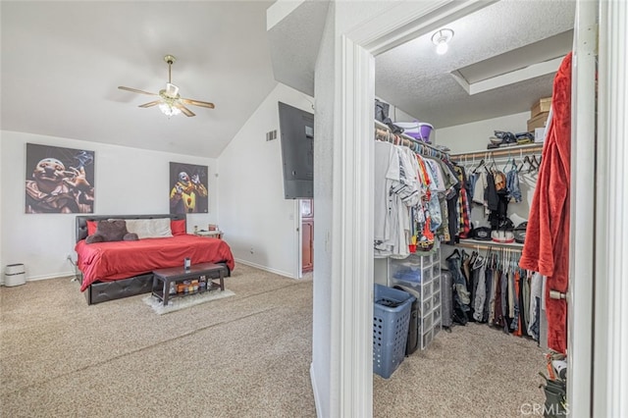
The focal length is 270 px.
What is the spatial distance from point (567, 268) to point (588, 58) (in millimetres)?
726

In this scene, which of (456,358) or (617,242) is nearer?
(617,242)

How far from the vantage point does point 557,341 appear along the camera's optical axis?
102cm

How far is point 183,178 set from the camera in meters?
5.95

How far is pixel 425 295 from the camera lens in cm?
238

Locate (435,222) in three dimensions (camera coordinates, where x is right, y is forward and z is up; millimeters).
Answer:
(1029, 2281, -112)

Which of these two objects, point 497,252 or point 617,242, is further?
point 497,252

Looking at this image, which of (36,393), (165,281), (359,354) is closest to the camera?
(359,354)

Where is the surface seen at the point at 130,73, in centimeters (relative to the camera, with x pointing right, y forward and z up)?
(-252, 370, 187)

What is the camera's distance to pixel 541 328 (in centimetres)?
229

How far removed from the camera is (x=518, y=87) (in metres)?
2.45

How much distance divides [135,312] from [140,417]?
6.04 feet

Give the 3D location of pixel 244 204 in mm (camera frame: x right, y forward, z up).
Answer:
(-1463, 5684, 93)

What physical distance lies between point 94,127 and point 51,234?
76.6 inches

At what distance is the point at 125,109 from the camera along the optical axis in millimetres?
4391

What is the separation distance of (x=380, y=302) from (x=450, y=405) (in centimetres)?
75

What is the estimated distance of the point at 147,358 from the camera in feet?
7.13

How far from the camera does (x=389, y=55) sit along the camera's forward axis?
2.01m

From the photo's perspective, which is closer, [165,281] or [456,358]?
[456,358]

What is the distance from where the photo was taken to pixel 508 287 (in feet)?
8.46

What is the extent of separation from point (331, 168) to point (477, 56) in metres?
1.63

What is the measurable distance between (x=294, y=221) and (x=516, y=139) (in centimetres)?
318

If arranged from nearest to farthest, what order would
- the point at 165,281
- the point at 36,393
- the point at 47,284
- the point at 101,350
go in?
the point at 36,393
the point at 101,350
the point at 165,281
the point at 47,284
